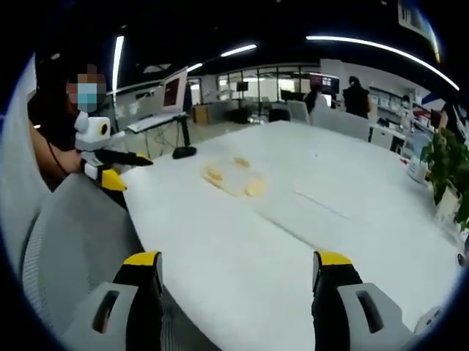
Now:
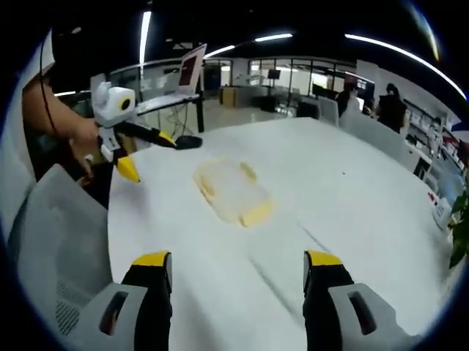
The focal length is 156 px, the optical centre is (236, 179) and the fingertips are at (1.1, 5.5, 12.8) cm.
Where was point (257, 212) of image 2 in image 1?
[256, 186]
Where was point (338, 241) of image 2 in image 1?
[327, 197]
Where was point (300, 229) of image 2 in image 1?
[294, 193]
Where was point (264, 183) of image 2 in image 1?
[256, 169]
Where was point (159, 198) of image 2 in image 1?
[175, 191]
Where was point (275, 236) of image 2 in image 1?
[276, 199]
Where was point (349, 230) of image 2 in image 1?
[333, 190]
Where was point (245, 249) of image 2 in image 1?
[255, 209]
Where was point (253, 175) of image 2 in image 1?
[246, 164]
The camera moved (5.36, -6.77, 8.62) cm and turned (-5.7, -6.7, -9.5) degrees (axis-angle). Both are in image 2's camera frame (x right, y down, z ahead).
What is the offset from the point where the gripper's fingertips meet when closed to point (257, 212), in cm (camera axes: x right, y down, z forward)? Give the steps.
Match in image 1: (256, 186)
Lens distortion: small
With the camera's turn undone = (256, 186) rotated by (5.7, 6.7, 9.5) degrees = (275, 175)
Shift in y = 175 - 212 = -37 px
Pixels from centre = 175 - 179 = -4 px
Depth = (focal length * move down - pixels from centre * move ahead) / shift = (156 * (-6.77) - (-4) * 8.62) / (-37) = (-1056.12 - (-34.48)) / (-37) = -1021.64 / (-37) = 27.6 cm
Right of the camera = (x - centre x) * depth / focal length = (257 - 236) * 27.6 / 156 = 3.7 cm
Down from the camera = (y - centre y) * depth / focal length = (212 - 179) * 27.6 / 156 = 5.8 cm
From the fingertips = (right, down, depth) - fingertips = (3.7, 5.8, 27.6) - (1.1, 5.5, 12.8) = (2.6, 0.3, 14.8) cm
Is that point where the fingertips would close? no
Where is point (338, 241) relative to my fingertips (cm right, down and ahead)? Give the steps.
Match in image 1: (327, 197)
Lens distortion: too large to triangulate
Depth ~ 21.2 cm
Right of the camera ~ 17.7 cm
Down from the camera ~ 10.8 cm
From the fingertips = (right, down, depth) - fingertips = (17.7, 10.8, 21.2) - (1.1, 5.5, 12.8) = (16.6, 5.3, 8.4) cm
Is that point where the fingertips would close? no
